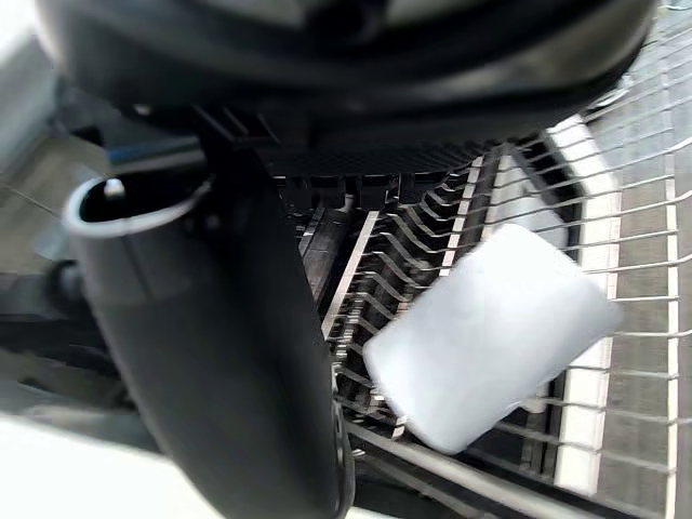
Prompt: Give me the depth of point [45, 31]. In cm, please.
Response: 4.4 cm

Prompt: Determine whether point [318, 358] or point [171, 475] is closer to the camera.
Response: point [318, 358]

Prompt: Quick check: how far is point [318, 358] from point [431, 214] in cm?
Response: 29.4 cm

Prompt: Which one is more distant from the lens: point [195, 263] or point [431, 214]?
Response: point [431, 214]

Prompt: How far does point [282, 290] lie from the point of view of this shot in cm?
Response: 6.7 cm

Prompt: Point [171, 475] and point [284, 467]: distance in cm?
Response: 16.2 cm

